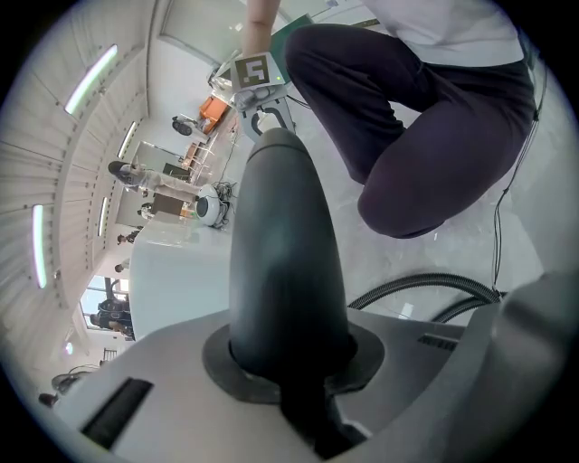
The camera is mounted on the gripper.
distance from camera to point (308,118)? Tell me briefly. 733 millimetres, roughly.
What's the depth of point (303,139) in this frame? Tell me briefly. 720 millimetres or so.
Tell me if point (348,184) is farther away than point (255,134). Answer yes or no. Yes.
